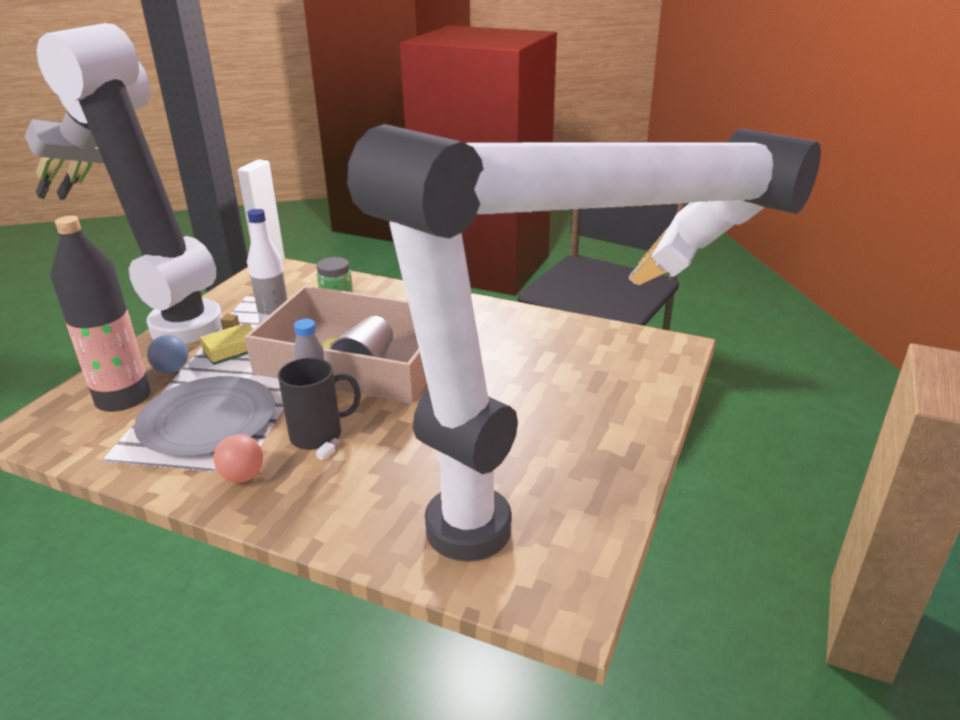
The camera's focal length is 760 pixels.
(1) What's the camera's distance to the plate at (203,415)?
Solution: 1.2 m from the camera.
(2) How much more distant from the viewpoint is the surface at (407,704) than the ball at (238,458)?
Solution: Just about 0.8 m.
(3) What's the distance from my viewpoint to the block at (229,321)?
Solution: I'd say 1.4 m.
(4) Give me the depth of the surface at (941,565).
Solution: That's 1.6 m.
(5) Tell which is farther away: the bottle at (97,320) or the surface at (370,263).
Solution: the surface at (370,263)
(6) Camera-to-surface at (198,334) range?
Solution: Around 1.4 m.
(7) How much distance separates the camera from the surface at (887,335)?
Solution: Close to 3.0 m.
